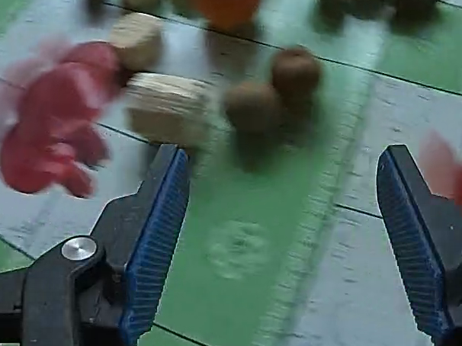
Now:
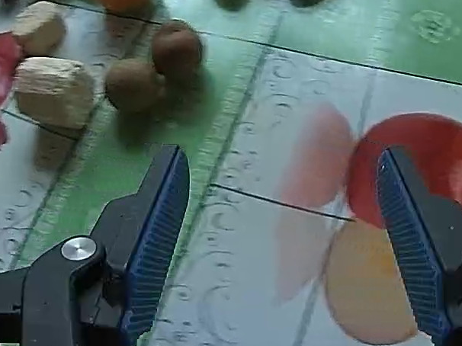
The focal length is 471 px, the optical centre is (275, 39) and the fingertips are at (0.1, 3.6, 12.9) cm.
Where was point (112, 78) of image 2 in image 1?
[232, 98]
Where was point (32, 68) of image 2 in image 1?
[148, 86]
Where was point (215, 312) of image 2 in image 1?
[343, 325]
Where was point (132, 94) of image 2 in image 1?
[254, 116]
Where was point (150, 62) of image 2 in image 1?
[269, 84]
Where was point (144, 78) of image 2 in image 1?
[267, 100]
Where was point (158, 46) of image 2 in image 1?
[281, 69]
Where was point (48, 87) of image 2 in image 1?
[168, 106]
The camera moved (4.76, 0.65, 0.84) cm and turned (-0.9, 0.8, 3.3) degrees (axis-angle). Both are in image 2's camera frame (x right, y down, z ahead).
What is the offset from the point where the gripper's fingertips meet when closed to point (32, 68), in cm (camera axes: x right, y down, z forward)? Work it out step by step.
In image 1: (148, 86)
Lens distortion: too large to triangulate
Depth by eye ≈ 17.5 cm
Right of the camera ≈ -10.0 cm
Down from the camera ≈ 1.2 cm
From the fingertips = (right, down, depth) − fingertips = (-10.0, 1.2, 17.5) − (0.1, 3.6, 12.9) = (-10.1, -2.4, 4.6) cm
Between the fingers? no
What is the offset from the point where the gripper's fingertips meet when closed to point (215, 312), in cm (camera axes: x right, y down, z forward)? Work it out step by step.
In image 1: (343, 325)
Lens distortion: too large to triangulate
Depth by eye ≈ 13.6 cm
Right of the camera ≈ -2.0 cm
Down from the camera ≈ 9.0 cm
From the fingertips = (right, down, depth) − fingertips = (-2.0, 9.0, 13.6) − (0.1, 3.6, 12.9) = (-2.1, 5.4, 0.7) cm
Between the fingers? no
